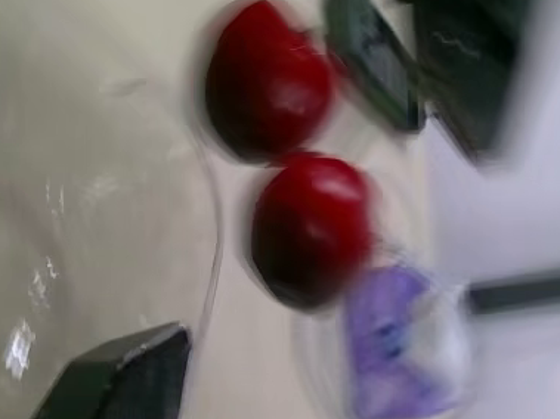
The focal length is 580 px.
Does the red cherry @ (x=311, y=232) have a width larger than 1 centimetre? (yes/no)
yes

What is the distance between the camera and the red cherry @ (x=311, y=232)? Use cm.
Close to 9.8 centimetres.

